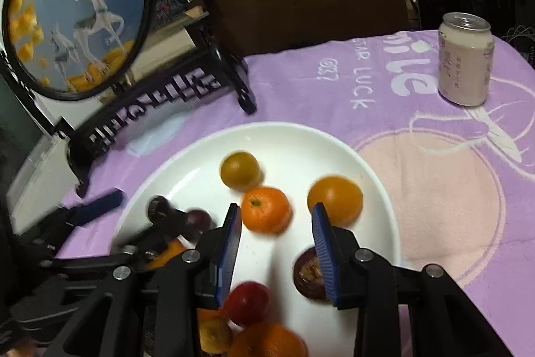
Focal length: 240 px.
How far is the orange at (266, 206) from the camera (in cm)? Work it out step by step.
Actual size ≈ 3.5 cm
Edge pixels: (266, 187), (266, 233)
Apparent size = 233 - 187 = 46 px
Distance = focal length * actual size / apparent size = 240 * 3.5 / 46 = 18.3 cm
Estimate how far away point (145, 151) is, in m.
0.361
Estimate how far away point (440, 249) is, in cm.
13.0
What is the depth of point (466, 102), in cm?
19.6
